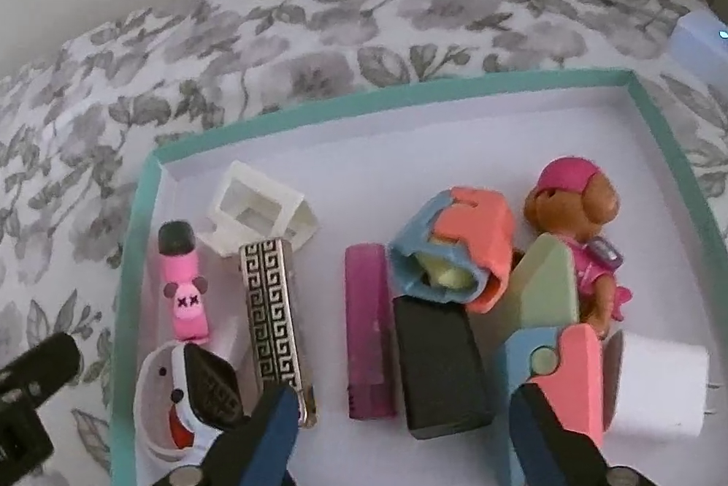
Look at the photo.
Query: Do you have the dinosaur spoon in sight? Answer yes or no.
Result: No.
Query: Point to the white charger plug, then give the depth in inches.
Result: (x=662, y=386), 6 in
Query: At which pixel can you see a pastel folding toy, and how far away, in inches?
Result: (x=464, y=253), 6 in
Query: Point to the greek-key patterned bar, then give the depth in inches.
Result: (x=274, y=327), 7 in
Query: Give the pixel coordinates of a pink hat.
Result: (x=566, y=175)
